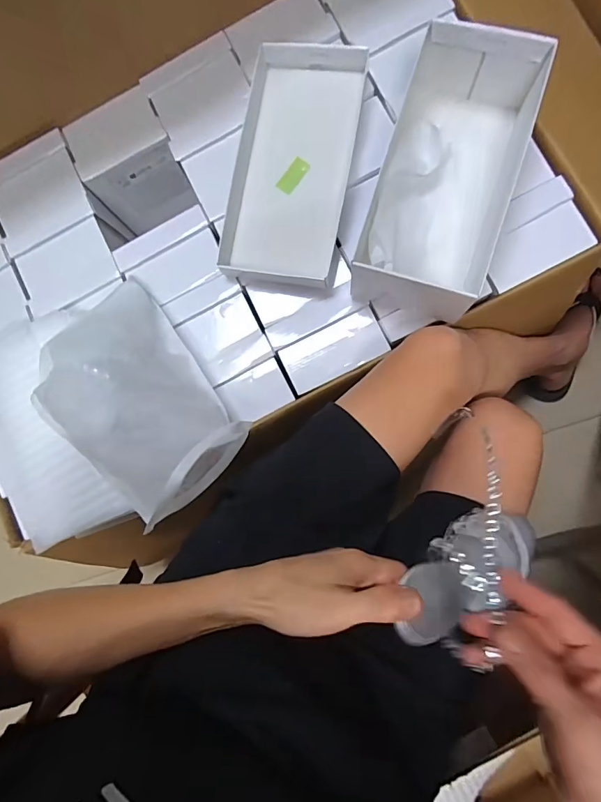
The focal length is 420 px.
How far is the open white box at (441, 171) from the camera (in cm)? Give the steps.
Opposite edges: (495, 27), (406, 308)
True span ≈ 35.2 cm
Span in the image = sqrt((495 - 406)^2 + (308 - 27)^2) = 295 px
Depth = focal length * true span / span in the image = 420 * 35.2 / 295 = 50.1 cm
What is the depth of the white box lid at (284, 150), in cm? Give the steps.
Opposite edges: (312, 44), (273, 283)
True span ≈ 31.9 cm
Span in the image = sqrt((312 - 273)^2 + (283 - 44)^2) = 242 px
Depth = focal length * true span / span in the image = 420 * 31.9 / 242 = 55.4 cm
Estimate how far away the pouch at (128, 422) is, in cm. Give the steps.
Opposite edges: (72, 322), (202, 491)
True span ≈ 25.5 cm
Span in the image = sqrt((202 - 72)^2 + (491 - 322)^2) = 213 px
Depth = focal length * true span / span in the image = 420 * 25.5 / 213 = 50.3 cm
